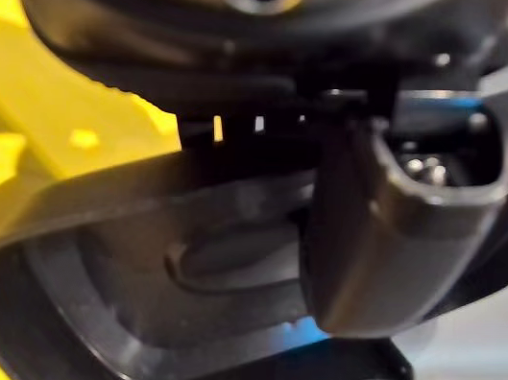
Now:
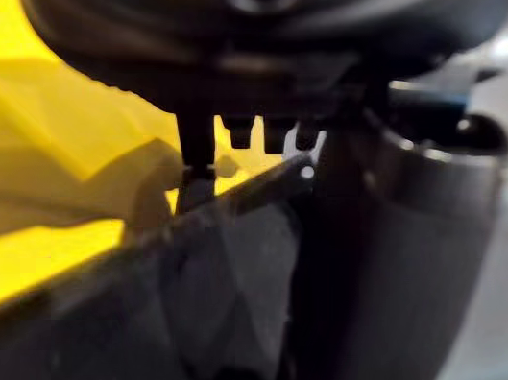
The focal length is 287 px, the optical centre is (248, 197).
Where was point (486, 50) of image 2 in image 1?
moved
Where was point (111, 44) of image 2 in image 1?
on the gripper
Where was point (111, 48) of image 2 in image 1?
on the gripper
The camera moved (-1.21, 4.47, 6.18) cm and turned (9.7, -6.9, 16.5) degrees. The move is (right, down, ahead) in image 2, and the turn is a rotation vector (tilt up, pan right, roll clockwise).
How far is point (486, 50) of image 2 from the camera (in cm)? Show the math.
In image 1: it moved, so can't triangulate
Estimated depth ≈ 4.8 cm
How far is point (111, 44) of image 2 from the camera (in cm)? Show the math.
In image 1: it moves with the camera, so can't triangulate
Estimated depth ≈ 4.5 cm
